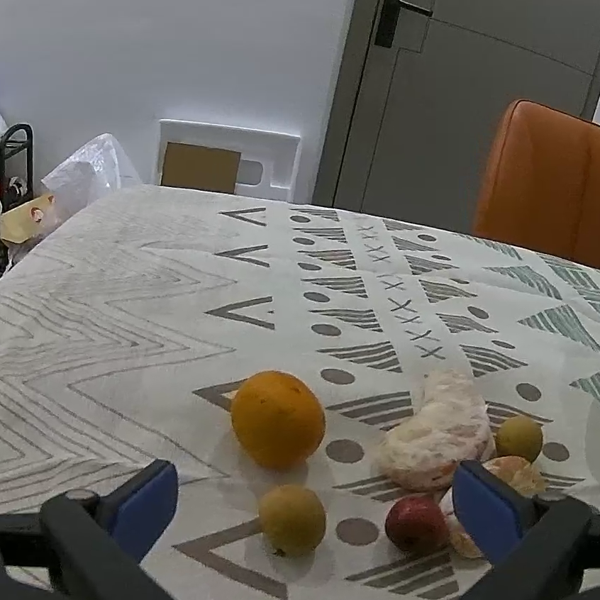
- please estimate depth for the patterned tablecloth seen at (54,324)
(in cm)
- 27.9 cm
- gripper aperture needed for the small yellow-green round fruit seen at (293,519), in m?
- 0.026 m
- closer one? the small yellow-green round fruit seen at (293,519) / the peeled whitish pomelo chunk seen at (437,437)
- the small yellow-green round fruit
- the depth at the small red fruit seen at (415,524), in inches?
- 7.8 in
